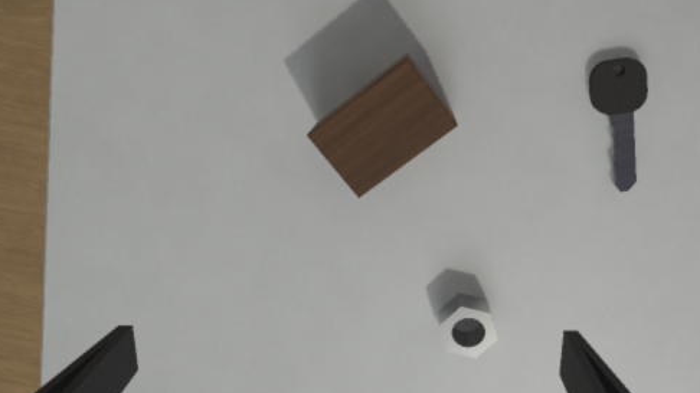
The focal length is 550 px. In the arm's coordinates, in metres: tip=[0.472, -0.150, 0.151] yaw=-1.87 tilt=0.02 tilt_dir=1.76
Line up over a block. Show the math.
Block: pixel (383, 125)
Spot straight below the gripper: (378, 193)
Error right in the image: about 0.003 m
Error up in the image: about 0.029 m
Image right, in the arm's axes = (cos(yaw), sin(yaw)) = (cos(-1.87), sin(-1.87)) = (-0.295, -0.956)
Image up, in the arm's axes = (-sin(yaw), cos(yaw)) = (0.956, -0.295)
Move = error right * image right + error up * image up = 0.003 * (-0.295, -0.956) + 0.029 * (0.956, -0.295) = (0.027, -0.011) m
Goal = tip + move = (0.472, -0.150) + (0.027, -0.011) = (0.499, -0.161) m
Distance to move = sqrt(0.027^2 + (-0.011)^2) = 0.029 m
Lined up before moving (within 0.02 m)? 0.029 >= 0.02, so no
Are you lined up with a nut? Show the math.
Nut: pixel (473, 337)
Spot straight below the gripper: (378, 193)
Error right in the image: about 0.036 m
Error up in the image: about -0.055 m
Image right, in the arm's axes = (cos(yaw), sin(yaw)) = (cos(-1.87), sin(-1.87)) = (-0.295, -0.956)
Image up, in the arm's axes = (-sin(yaw), cos(yaw)) = (0.956, -0.295)
Move = error right * image right + error up * image up = 0.036 * (-0.295, -0.956) + (-0.055) * (0.956, -0.295) = (-0.063, -0.018) m
Goal = tip + move = (0.472, -0.150) + (-0.063, -0.018) = (0.409, -0.168) m
Distance to move = sqrt((-0.063)^2 + (-0.018)^2) = 0.066 m
Lined up (within 0.02 m)? 0.066 >= 0.02, so no
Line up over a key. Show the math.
Key: pixel (620, 111)
Spot straight below the gripper: (378, 193)
Error right in the image: about 0.081 m
Error up in the image: about 0.032 m
Image right, in the arm's axes = (cos(yaw), sin(yaw)) = (cos(-1.87), sin(-1.87)) = (-0.295, -0.956)
Image up, in the arm's axes = (-sin(yaw), cos(yaw)) = (0.956, -0.295)
Move = error right * image right + error up * image up = 0.081 * (-0.295, -0.956) + 0.032 * (0.956, -0.295) = (0.007, -0.087) m
Goal = tip + move = (0.472, -0.150) + (0.007, -0.087) = (0.479, -0.237) m
Distance to move = sqrt(0.007^2 + (-0.087)^2) = 0.087 m
Lined up before moving (within 0.02 m)? 0.087 >= 0.02, so no
